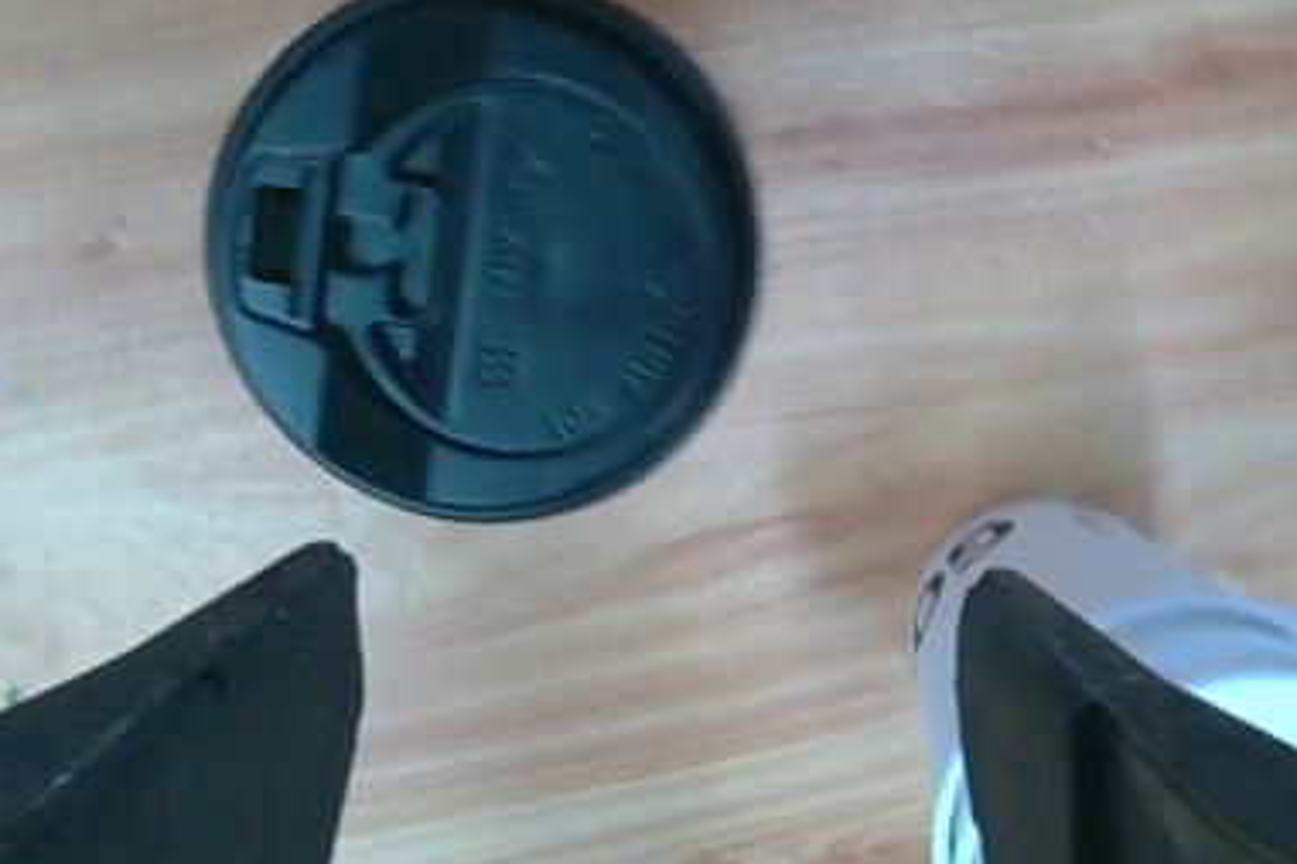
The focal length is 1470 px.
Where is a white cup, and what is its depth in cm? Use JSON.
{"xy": [1244, 653], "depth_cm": 23.5}
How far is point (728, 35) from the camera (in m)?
0.337
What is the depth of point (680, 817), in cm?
37.9
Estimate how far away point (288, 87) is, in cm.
22.0
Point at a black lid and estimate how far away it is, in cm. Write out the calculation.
Position in the image: (479, 216)
Edges: (209, 245), (756, 245)
Apparent size = 756 - 209 = 547 px
Physical size ≈ 8.4 cm
Distance = focal length × physical size / apparent size = 1470 × 8.4 / 547 = 22.6 cm
